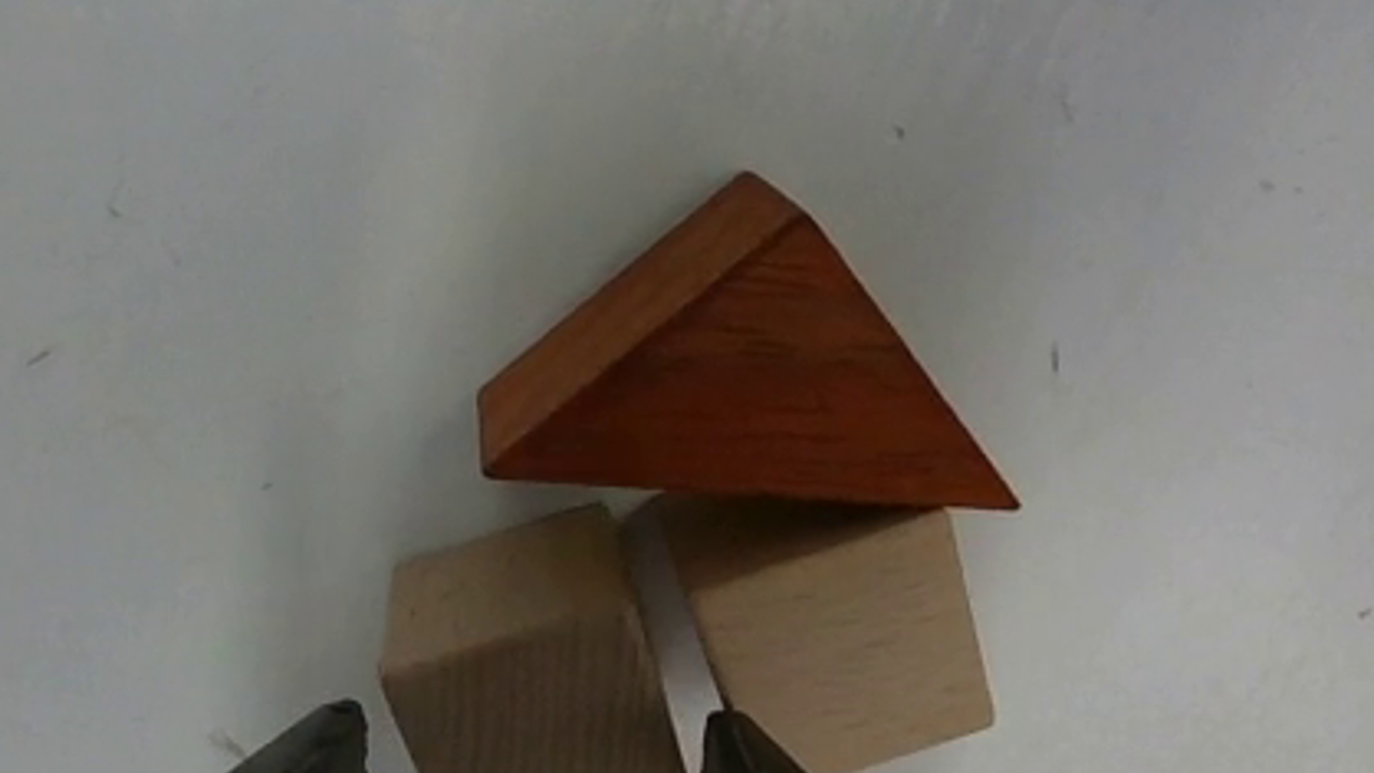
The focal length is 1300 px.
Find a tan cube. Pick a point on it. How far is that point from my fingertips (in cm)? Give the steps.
Where the fingertips would meet: at (529, 739), depth: about 14.9 cm
Tan cube: at (524, 685), depth: about 14.4 cm
Forward = object depth - fingertip depth = 14.4 - 14.9 = -0.5 cm
Right of the fingertips: about 0.0 cm
Down from the fingertips: about -0.7 cm
Total distance = sqrt(forward^2 + right^2 + down^2) = sqrt((-0.5)^2 + 0.0^2 + (-0.7)^2) = 0.9 cm
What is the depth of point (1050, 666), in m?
0.182
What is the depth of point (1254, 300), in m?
0.161
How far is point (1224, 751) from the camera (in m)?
0.191
